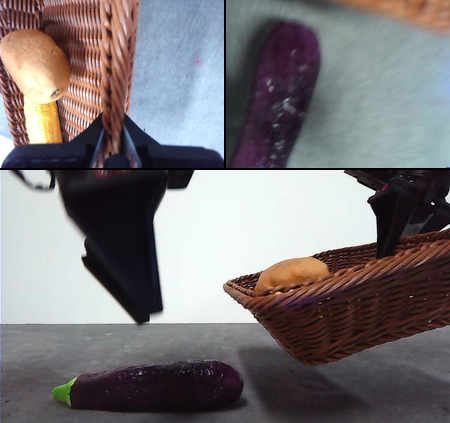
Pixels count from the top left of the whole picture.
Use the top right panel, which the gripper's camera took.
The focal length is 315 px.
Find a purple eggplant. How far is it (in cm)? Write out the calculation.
Position in the image: (272, 151)
Edges: (240, 138), (290, 153)
Size in pixels = √((290 - 240)² + (153 - 138)²) = 52 px
Actual size ≈ 2.9 cm
Distance from the camera = focal length · actual size / size in pixels = 315 · 2.9 / 52 = 17.6 cm
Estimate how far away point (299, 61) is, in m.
0.178
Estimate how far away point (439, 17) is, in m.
0.176
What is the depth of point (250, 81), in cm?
20.4
